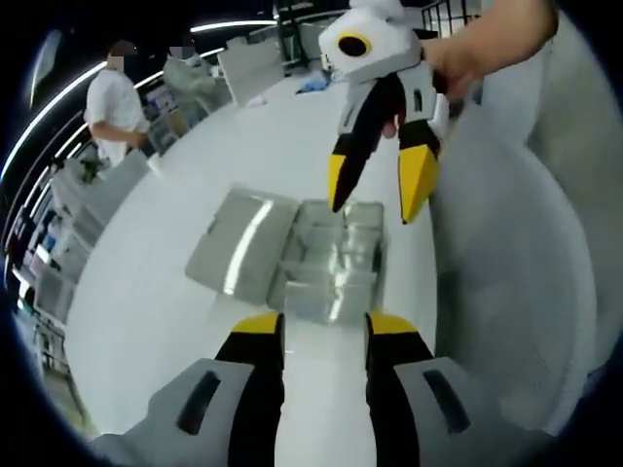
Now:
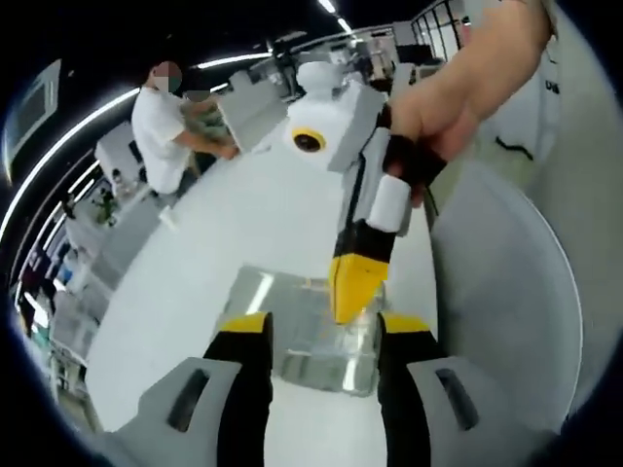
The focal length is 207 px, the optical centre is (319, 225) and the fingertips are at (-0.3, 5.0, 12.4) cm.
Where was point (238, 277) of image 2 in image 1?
[226, 200]
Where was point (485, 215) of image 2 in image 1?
[486, 166]
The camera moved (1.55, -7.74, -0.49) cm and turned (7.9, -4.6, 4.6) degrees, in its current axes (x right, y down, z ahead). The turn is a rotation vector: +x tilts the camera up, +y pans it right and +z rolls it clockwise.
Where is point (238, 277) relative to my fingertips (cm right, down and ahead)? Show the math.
In image 1: (226, 200)
Lens distortion: too large to triangulate
Depth by eye ≈ 32.1 cm
Right of the camera ≈ -13.8 cm
Down from the camera ≈ 8.8 cm
From the fingertips = (right, down, depth) − fingertips = (-13.8, 8.8, 32.1) − (-0.3, 5.0, 12.4) = (-13.5, 3.8, 19.7) cm
If I closed now, would that point be between the fingertips? no
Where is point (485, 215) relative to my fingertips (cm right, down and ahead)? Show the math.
In image 1: (486, 166)
Lens distortion: too large to triangulate
Depth by eye ≈ 21.6 cm
Right of the camera ≈ 22.6 cm
Down from the camera ≈ -1.3 cm
From the fingertips = (right, down, depth) − fingertips = (22.6, -1.3, 21.6) − (-0.3, 5.0, 12.4) = (22.9, -6.3, 9.2) cm
If I closed now, would that point be between the fingertips? no
